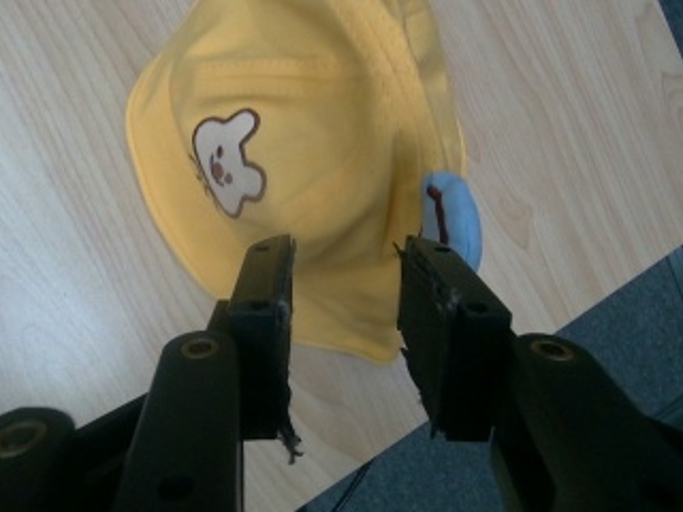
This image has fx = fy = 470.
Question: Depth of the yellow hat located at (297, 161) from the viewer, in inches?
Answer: The depth is 7.0 inches.

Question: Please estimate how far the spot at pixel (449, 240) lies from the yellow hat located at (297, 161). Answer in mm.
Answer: My estimate is 67 millimeters.

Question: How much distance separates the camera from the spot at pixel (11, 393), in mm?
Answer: Approximately 226 millimeters.

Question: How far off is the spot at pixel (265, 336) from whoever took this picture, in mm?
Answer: I'd estimate 76 millimeters.

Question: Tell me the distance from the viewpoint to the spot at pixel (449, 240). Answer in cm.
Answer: Roughly 14.7 centimeters from the viewpoint.

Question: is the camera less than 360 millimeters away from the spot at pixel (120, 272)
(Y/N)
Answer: Y

